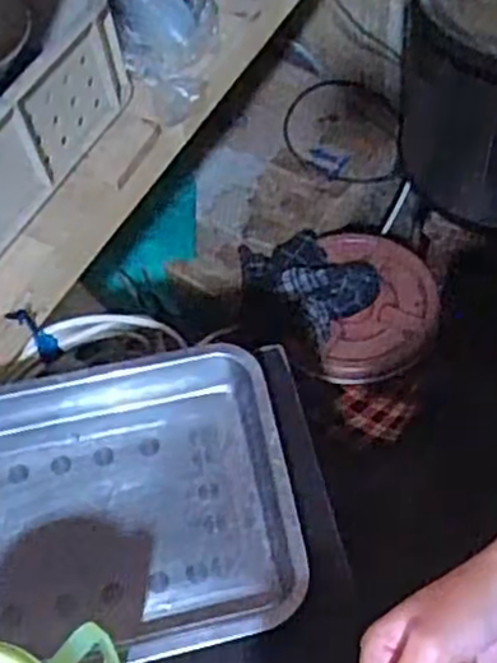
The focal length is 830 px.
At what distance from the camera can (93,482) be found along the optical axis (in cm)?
73.3

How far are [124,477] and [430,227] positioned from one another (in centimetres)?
83.8

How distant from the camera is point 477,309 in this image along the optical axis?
149.2cm

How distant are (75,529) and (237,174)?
1096mm

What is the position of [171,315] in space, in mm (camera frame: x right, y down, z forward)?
(-134, -26, 1482)

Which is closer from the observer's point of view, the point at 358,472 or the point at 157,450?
the point at 157,450

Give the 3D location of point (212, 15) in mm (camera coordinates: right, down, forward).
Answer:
(-45, -402, 1102)

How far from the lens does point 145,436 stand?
0.75 meters

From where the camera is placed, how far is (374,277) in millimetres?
1338

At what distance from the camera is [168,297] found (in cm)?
148.5

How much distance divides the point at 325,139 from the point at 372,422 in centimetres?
71.6

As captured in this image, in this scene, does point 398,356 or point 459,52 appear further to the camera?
point 398,356

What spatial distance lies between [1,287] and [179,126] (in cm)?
31.0

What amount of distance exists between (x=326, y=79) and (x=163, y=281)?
617 millimetres

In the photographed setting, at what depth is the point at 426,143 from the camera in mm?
1661

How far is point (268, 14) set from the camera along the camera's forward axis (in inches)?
47.41

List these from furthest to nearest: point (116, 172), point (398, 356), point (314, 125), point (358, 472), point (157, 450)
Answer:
point (314, 125)
point (358, 472)
point (398, 356)
point (116, 172)
point (157, 450)

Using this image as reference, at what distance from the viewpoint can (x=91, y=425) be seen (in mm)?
759

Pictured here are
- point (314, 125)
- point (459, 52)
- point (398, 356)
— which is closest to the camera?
point (459, 52)

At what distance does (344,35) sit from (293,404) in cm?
119.6

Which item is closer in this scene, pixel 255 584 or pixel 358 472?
pixel 255 584

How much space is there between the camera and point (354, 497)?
166.6 cm

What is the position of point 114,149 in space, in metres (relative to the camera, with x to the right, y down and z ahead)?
(-0.156, -0.211, 1.008)
